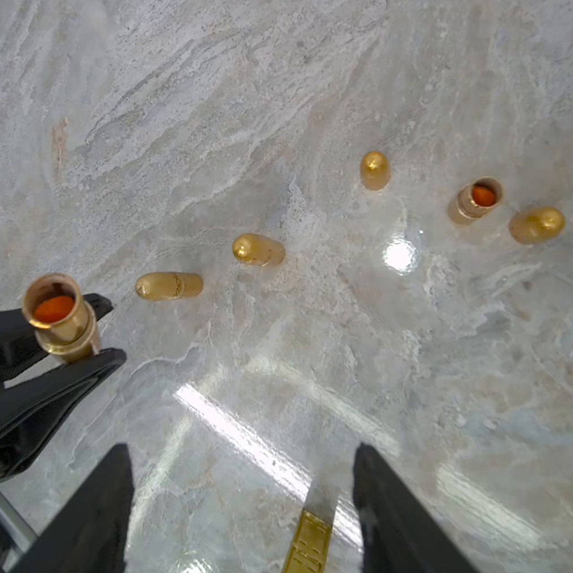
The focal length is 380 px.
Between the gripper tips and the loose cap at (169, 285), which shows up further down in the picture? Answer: the gripper tips
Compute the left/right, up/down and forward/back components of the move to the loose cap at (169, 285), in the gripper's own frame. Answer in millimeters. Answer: 56 mm left, 52 mm down and 161 mm forward
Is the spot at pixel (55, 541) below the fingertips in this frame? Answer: yes
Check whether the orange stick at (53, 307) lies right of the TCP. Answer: no
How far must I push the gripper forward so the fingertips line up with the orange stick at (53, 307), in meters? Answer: around 0.035 m
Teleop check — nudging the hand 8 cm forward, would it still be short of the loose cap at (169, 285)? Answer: yes
